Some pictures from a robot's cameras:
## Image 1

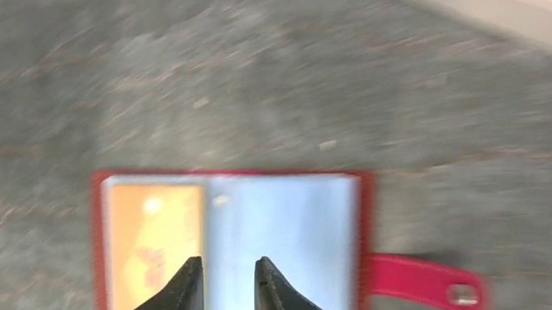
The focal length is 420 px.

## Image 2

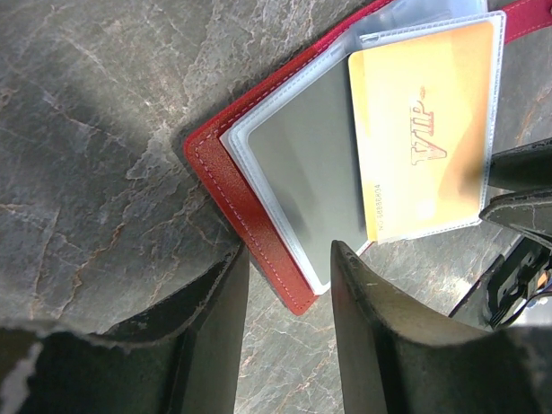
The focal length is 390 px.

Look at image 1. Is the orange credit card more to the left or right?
Left.
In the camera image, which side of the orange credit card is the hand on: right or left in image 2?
Left.
